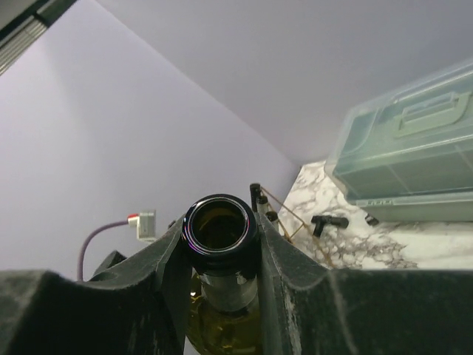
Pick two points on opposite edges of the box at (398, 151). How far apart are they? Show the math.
Real size ≈ 26.5 cm
Edge pixels: (398, 90), (398, 220)
Size in the image = 220 − 90 = 130 px
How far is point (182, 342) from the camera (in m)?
0.097
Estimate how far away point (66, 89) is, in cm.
82.7
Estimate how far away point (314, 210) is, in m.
0.909
